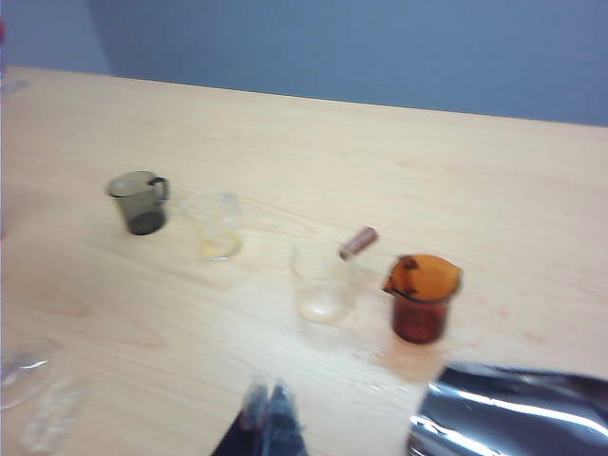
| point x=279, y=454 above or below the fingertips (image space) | below |
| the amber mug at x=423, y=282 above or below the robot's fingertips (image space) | above |
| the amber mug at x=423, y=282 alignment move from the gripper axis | 10 cm to the right; 16 cm down |
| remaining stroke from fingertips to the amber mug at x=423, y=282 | 24 cm |
